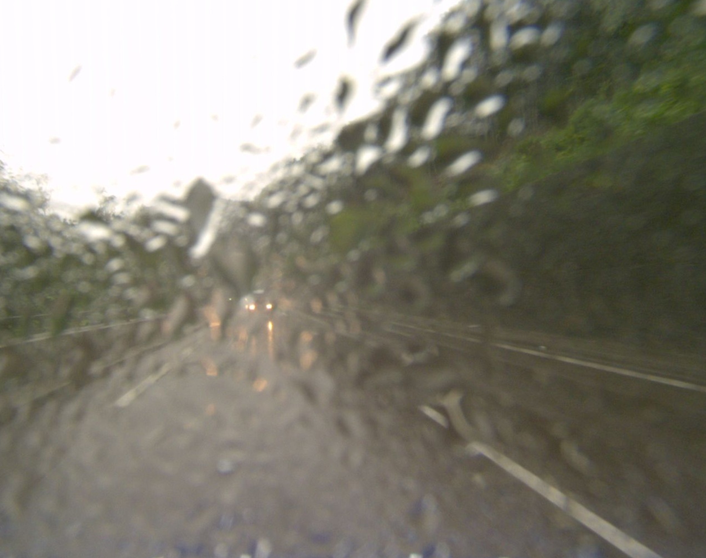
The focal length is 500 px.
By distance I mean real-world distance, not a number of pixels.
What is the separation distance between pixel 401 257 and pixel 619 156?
57.8 feet

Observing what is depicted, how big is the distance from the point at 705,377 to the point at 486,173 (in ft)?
96.5

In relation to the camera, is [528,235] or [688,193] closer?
[688,193]

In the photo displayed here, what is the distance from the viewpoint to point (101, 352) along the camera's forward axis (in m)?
10.9

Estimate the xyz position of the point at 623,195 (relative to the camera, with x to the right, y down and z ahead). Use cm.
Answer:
(593, -186, 1332)

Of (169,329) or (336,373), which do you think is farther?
(169,329)

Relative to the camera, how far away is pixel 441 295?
75.4ft

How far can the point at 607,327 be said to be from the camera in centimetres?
1254

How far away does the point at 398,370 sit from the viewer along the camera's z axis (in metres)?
9.91

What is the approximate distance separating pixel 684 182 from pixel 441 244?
13369mm

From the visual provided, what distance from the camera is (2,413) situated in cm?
593

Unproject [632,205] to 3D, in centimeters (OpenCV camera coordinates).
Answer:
(595, -159, 1298)

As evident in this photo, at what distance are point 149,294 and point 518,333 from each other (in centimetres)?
2626

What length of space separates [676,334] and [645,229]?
8.56ft

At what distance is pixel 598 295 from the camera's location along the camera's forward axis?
519 inches

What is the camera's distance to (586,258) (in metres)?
14.0

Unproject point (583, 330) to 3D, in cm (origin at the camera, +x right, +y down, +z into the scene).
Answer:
(511, 125, 1316)

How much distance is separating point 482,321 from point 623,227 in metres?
6.20

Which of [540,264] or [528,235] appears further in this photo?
[528,235]

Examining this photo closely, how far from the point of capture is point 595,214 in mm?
14220

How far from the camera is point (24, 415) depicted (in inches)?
232

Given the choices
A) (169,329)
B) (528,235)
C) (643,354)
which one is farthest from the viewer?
(169,329)

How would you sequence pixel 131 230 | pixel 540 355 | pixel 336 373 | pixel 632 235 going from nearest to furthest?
pixel 336 373 < pixel 540 355 < pixel 632 235 < pixel 131 230
